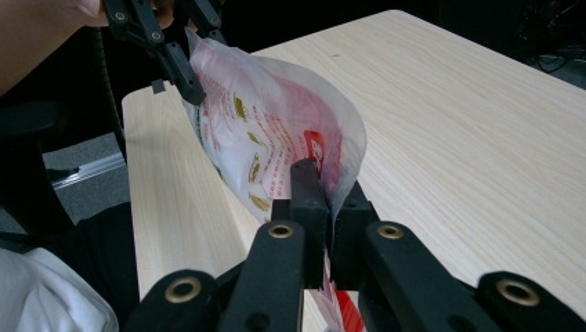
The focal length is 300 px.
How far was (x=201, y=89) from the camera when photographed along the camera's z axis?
0.198m

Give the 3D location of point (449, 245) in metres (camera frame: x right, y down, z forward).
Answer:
(0.146, 0.074, 0.277)

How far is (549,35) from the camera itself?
4.833 ft

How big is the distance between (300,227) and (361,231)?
18mm

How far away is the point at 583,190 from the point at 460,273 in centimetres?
16.7

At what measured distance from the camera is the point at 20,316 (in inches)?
10.65

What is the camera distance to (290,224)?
7.4 centimetres

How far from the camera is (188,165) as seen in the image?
1.279ft

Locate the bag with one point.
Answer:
(277, 139)

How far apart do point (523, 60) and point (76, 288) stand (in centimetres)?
183.7

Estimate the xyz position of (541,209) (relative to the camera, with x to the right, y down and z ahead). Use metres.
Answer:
(0.242, 0.043, 0.291)

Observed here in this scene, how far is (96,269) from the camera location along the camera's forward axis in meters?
0.373

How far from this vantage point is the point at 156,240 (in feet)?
1.042

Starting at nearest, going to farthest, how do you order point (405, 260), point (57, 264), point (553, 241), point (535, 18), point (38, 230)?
point (405, 260) → point (553, 241) → point (57, 264) → point (38, 230) → point (535, 18)

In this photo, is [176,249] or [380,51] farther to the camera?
[380,51]

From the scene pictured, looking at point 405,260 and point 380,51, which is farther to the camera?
point 380,51

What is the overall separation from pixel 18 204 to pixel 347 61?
0.570 meters

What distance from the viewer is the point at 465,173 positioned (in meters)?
0.331
